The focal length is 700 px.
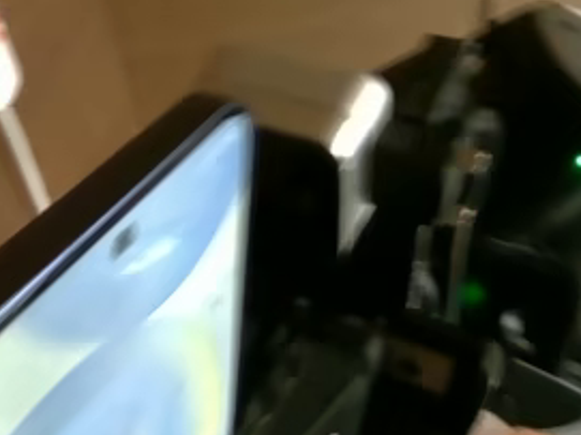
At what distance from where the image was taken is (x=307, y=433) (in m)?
0.163

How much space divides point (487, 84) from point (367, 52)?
0.677m

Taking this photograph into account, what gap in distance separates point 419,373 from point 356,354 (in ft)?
0.070

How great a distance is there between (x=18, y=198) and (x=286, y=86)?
434 millimetres

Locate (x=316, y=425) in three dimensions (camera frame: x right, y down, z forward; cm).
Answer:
(0.5, 4.9, 16.5)

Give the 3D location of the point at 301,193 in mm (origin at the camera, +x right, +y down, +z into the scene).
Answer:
(2, -5, 164)

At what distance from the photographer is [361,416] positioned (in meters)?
0.179

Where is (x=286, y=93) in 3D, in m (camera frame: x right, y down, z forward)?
(-0.002, -0.027, 0.159)

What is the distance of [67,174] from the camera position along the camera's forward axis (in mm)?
648

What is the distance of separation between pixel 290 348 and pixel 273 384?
0.038 feet

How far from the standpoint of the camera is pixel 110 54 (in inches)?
32.66

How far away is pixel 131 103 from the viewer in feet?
2.914

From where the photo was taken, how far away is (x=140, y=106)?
915 mm

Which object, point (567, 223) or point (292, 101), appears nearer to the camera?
point (292, 101)

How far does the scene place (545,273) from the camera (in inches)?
9.70

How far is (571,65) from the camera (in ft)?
0.700

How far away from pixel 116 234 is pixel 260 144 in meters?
0.075

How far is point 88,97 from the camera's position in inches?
28.82

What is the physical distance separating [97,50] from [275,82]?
681 millimetres
